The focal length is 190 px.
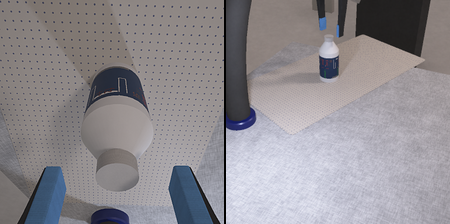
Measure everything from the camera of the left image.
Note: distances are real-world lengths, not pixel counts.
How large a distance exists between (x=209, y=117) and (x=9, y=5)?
29.6 cm

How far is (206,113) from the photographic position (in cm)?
27.8

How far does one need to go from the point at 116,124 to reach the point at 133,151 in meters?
0.024

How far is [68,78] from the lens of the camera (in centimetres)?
25.2

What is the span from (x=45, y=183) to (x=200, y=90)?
0.232m

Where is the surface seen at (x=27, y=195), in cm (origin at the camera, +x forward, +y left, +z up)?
(39.9, 18.1, -17.9)

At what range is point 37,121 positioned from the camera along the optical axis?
291 millimetres

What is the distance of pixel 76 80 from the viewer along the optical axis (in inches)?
9.97

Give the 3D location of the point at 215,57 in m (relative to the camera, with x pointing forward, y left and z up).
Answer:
(0.234, -0.127, 0.066)

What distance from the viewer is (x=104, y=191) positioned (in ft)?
1.260

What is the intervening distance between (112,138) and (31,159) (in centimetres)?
25.4

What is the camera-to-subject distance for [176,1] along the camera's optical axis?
203mm

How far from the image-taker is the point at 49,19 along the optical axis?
213 millimetres

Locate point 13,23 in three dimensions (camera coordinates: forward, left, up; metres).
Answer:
(0.216, 0.113, 0.102)

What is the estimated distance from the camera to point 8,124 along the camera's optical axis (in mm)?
295

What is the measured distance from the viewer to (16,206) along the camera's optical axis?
5.284ft
